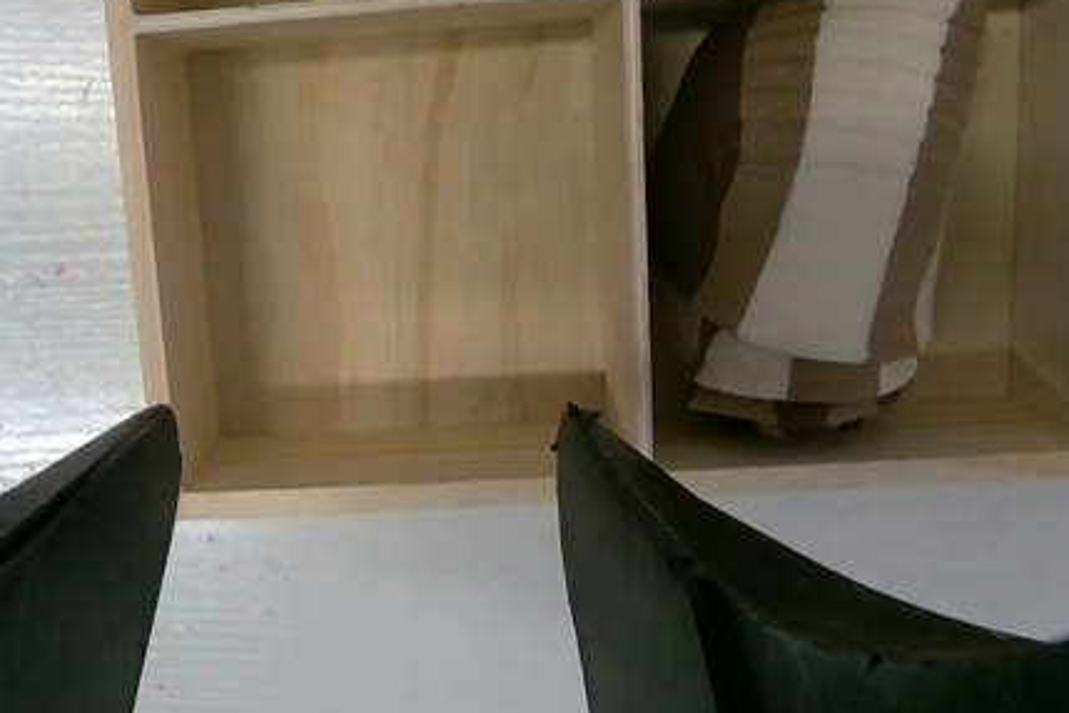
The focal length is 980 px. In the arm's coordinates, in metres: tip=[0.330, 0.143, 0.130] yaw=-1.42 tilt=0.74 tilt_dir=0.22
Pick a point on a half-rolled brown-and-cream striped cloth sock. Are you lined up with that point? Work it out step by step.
Half-rolled brown-and-cream striped cloth sock: at (808, 145)
Spot straight below the gripper: (410, 324)
Gap right in the picture ≈ 0.086 m
Gap up in the picture ≈ 0.047 m
Picture right, in the arm's axes = (cos(yaw), sin(yaw)) = (cos(-1.42), sin(-1.42)) = (0.150, -0.989)
Picture up, in the arm's axes = (-sin(yaw), cos(yaw)) = (0.989, 0.150)
Move = gap right * picture right + gap up * picture up = 0.086 * (0.150, -0.989) + 0.047 * (0.989, 0.150) = (0.059, -0.078) m
Goal = tip + move = (0.330, 0.143) + (0.059, -0.078) = (0.389, 0.065) m
Distance to move = sqrt(0.059^2 + (-0.078)^2) = 0.098 m
Lined up (within 0.02 m)? 0.098 >= 0.02, so no
